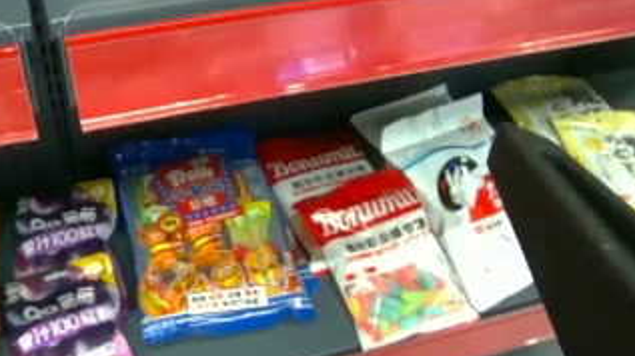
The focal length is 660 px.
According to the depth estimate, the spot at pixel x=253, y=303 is 0.609 m from the camera.
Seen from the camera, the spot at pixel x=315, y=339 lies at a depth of 0.630 m.
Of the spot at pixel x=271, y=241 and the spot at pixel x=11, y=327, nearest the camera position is the spot at pixel x=11, y=327.
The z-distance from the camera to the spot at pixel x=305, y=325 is 0.635 m.
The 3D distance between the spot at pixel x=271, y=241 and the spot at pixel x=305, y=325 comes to 0.088 m.
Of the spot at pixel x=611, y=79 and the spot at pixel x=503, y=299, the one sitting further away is the spot at pixel x=611, y=79.
